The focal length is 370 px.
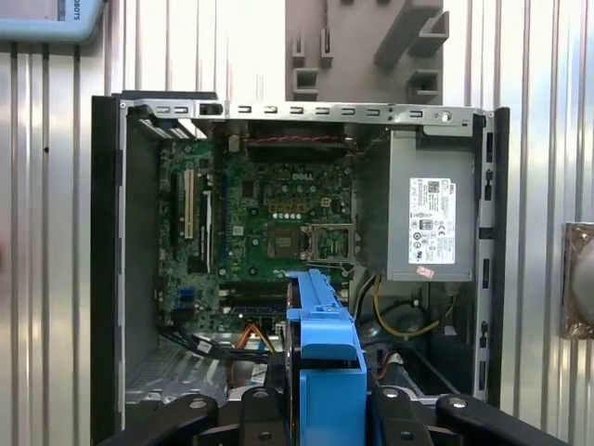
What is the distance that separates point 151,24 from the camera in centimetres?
48.0

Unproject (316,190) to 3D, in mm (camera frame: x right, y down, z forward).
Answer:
(27, -48, 470)

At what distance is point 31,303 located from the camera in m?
0.483

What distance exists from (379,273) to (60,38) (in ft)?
1.546

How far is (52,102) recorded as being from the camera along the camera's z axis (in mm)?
479

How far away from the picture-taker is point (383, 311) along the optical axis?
1.582 feet

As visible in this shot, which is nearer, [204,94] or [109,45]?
[204,94]

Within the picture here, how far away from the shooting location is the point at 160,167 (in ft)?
1.525

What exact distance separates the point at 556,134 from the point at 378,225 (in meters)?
0.324

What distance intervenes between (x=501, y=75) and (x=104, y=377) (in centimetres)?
58.2

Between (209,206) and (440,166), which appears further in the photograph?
(209,206)

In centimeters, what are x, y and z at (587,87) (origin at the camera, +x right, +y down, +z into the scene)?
(39.7, -19.1, 49.4)

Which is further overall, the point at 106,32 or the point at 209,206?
the point at 106,32

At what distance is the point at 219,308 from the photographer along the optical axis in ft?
1.540

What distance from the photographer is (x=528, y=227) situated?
19.49 inches

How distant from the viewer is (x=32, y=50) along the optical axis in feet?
1.565

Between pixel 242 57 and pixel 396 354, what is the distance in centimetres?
42.0

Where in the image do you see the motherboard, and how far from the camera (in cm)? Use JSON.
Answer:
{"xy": [269, 214], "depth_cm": 47.1}
